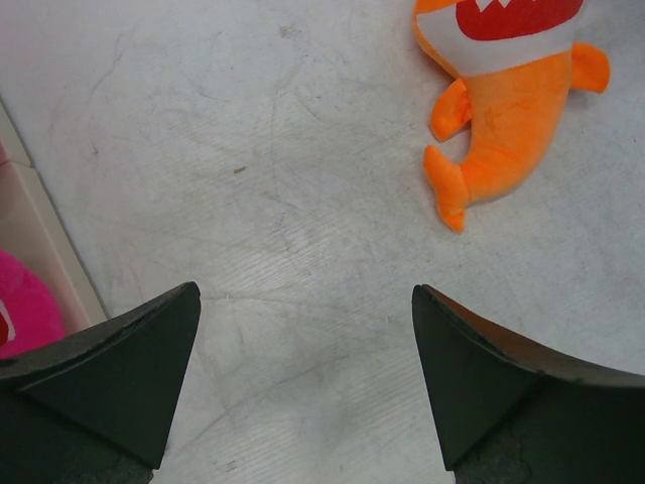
1. Estimate the distance from the camera to the spot at <546, 56>. [cm] Use a full sentence.
The distance between the camera and the spot at <546, 56> comes out to 26.4 cm.
2. Looking from the camera, how much further away is the spot at <537, 202> than the spot at <542, 435> (cm)? Answer in a sentence.
The distance from the camera to the spot at <537, 202> exceeds that to the spot at <542, 435> by 25.8 cm.
3. what depth is the spot at <463, 128> at
[cm] Answer in a sentence.
The range from the camera to the spot at <463, 128> is 32.8 cm.
4. Depth of the spot at <585, 28> from the viewer (cm)? Answer in a sentence.
Relative to the camera, the spot at <585, 28> sits at a depth of 33.8 cm.
5. Give me the range from the camera to the spot at <577, 329>. [cm] Tell me briefly.
The depth of the spot at <577, 329> is 30.8 cm.
